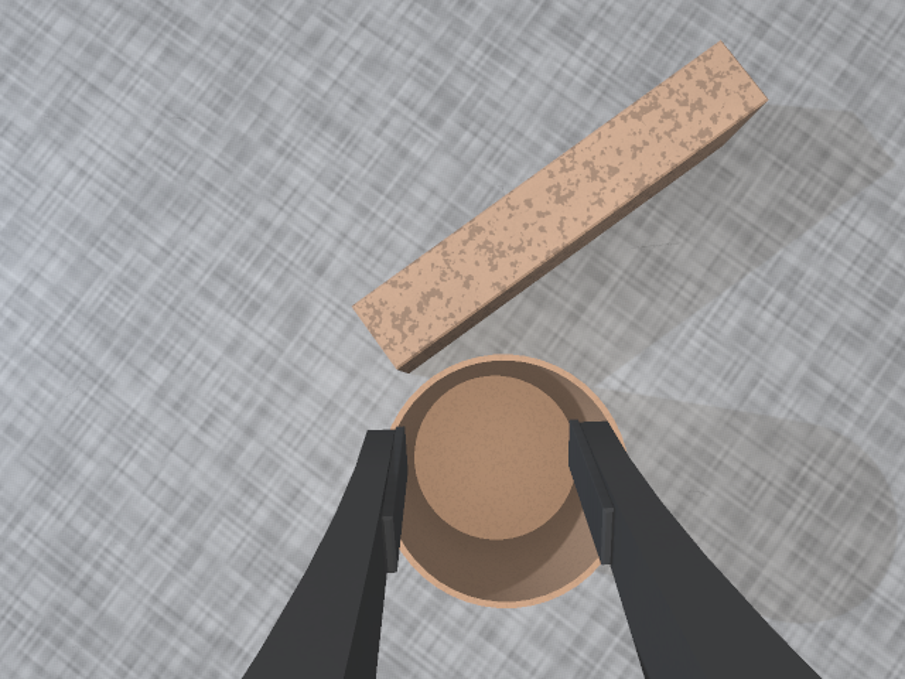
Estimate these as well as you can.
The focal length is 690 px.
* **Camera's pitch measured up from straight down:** 5°
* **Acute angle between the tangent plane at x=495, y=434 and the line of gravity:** 90°
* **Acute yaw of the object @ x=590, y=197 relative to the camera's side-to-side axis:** 36°
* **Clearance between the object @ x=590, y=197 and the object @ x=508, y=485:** 0.012 m
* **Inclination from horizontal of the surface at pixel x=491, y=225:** 0°
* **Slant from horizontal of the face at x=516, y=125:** 0°
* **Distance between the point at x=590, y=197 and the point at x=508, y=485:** 0.113 m
